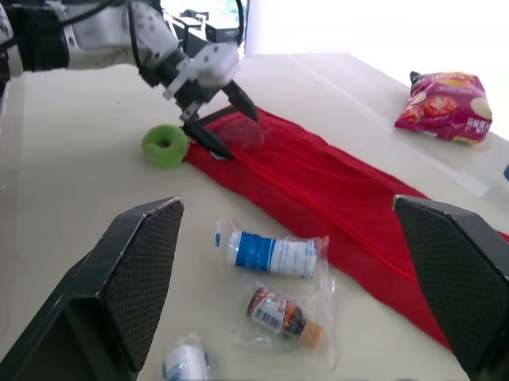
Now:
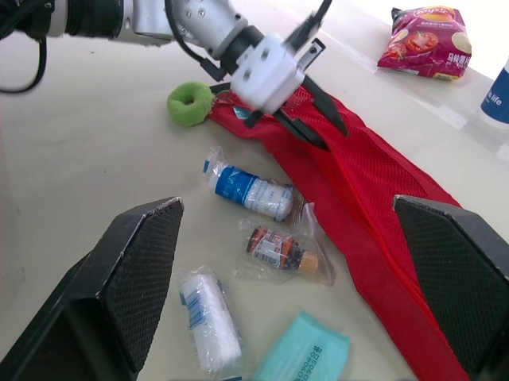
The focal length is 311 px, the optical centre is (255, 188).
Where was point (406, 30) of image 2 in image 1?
[423, 93]
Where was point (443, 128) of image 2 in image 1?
[463, 195]
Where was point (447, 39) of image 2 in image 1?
[466, 104]
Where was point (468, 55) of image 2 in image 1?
[489, 120]
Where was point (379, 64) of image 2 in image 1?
[396, 125]
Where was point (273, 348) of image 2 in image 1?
out of view
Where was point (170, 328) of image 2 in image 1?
out of view
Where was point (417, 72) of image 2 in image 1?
[436, 135]
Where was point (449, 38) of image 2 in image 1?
[468, 103]
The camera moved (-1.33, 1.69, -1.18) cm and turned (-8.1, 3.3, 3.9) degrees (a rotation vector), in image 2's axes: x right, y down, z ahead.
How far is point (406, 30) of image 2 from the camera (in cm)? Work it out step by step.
In image 1: (423, 93)
Lens distortion: small
Without the rotation = (423, 93) rotated by (8.1, -3.3, -3.9) degrees = (401, 35)
Shift in x = 401 − 406 = -5 px, too small to triangulate
Depth ≈ 56.2 cm
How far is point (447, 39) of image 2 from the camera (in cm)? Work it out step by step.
In image 1: (466, 104)
Lens distortion: small
Without the rotation = (466, 104) rotated by (8.1, -3.3, -3.9) degrees = (443, 45)
Shift in y = 45 − 39 = 6 px, too small to triangulate
Depth ≈ 52.5 cm
